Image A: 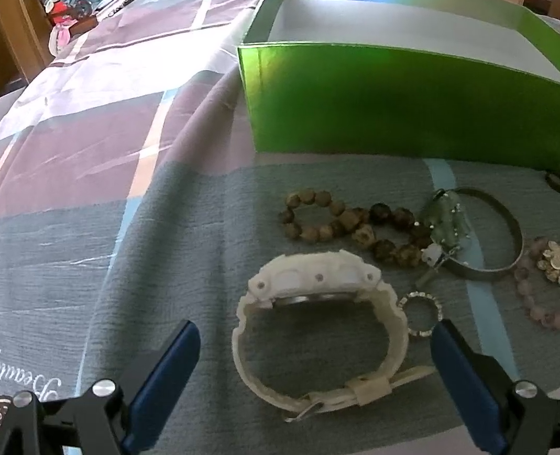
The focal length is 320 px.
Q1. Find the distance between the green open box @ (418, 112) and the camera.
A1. ~16 centimeters.

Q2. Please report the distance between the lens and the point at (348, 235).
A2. ~16 centimeters.

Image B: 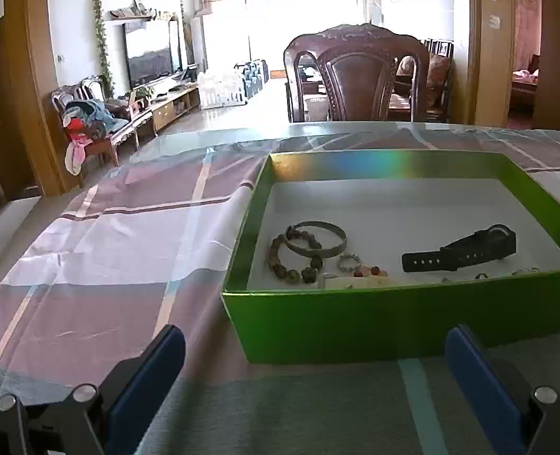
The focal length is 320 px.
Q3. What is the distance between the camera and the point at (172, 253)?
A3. ~34 centimeters.

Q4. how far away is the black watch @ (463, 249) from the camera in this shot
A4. ~25 centimeters.

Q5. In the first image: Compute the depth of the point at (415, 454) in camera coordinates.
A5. ~10 centimeters.

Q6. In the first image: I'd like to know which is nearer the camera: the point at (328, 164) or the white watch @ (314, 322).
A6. The white watch @ (314, 322).

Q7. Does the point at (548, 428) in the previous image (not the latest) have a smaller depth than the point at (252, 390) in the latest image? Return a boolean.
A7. True

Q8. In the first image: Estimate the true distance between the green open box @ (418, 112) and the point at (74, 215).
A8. ~22 centimeters.

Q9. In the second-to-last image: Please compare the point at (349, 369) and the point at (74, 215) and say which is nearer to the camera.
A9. The point at (349, 369).

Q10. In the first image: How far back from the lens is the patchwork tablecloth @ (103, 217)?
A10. ~18 centimeters.

